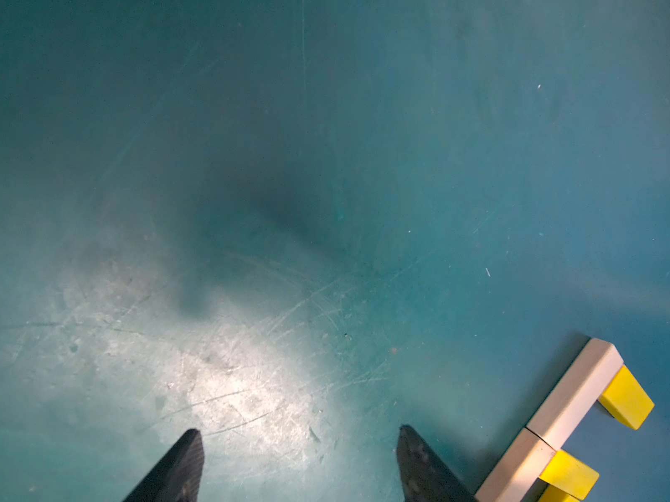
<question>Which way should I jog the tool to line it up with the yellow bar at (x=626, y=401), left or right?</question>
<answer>Right.</answer>
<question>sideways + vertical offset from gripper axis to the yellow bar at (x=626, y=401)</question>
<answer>28.0 centimeters right / 12.6 centimeters down.</answer>
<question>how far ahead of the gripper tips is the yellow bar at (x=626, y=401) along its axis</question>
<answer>9.9 centimeters.</answer>
